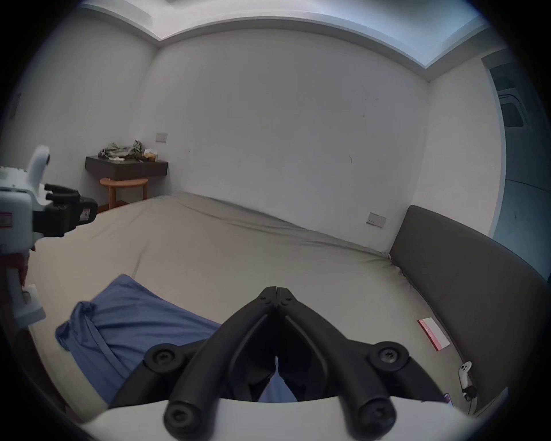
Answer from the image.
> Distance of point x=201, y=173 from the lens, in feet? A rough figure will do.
About 4 feet.
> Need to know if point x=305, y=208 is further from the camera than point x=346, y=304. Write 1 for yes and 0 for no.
1
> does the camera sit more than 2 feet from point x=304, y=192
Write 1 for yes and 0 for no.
1
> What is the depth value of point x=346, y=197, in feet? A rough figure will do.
About 4 feet.
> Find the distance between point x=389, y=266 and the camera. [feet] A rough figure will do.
About 3 feet.
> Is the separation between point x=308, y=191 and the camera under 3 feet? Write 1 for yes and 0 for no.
0
